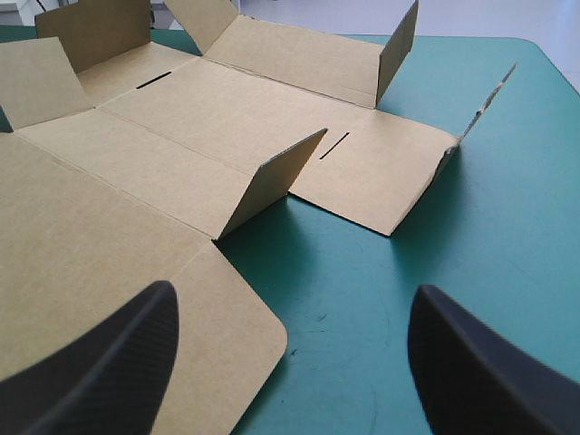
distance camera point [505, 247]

36 cm.

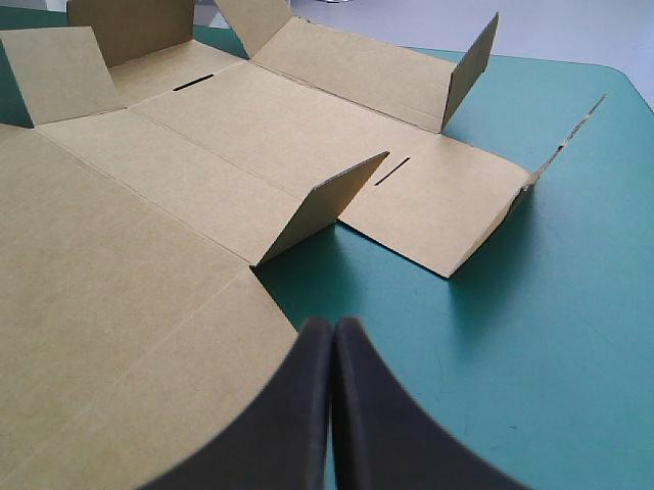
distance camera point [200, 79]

60 cm.

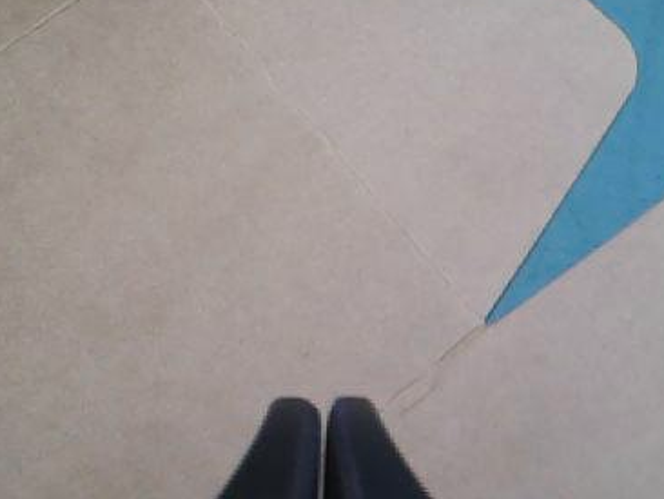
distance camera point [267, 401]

25 cm.

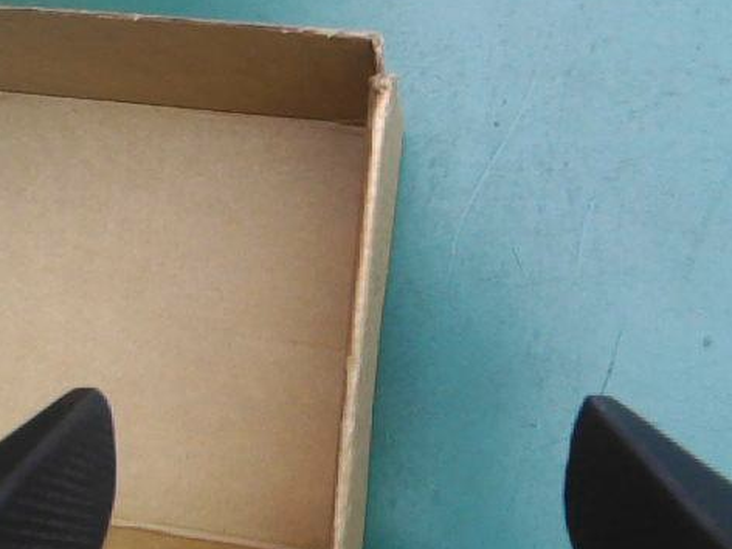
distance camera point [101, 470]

11 cm.

